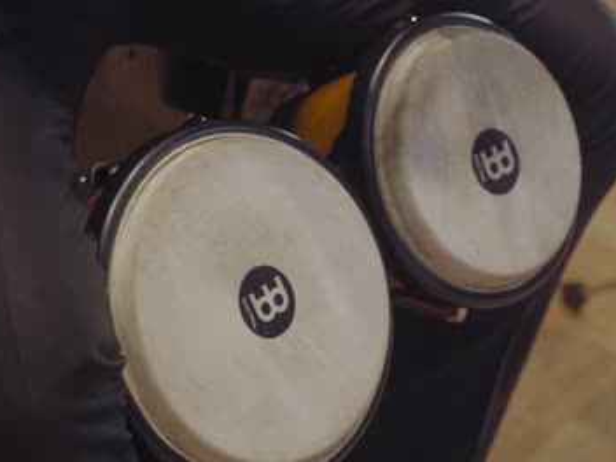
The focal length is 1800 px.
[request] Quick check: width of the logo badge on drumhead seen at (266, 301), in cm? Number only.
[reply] 4.3
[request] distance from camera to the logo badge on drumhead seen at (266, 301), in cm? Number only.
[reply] 108.1
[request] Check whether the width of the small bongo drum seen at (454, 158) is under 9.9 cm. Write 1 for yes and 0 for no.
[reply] 0
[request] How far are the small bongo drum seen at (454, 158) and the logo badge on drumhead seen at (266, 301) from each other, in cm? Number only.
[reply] 19.2
